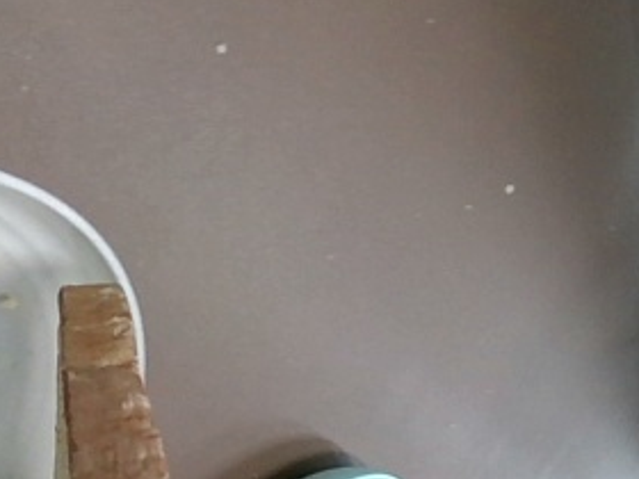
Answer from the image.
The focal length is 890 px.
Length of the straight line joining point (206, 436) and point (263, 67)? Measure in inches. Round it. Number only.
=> 6
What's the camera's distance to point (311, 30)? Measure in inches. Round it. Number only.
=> 12
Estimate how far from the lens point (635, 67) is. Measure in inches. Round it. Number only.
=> 21
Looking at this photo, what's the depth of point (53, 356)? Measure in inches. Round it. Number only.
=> 10
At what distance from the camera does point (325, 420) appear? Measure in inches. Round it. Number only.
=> 18
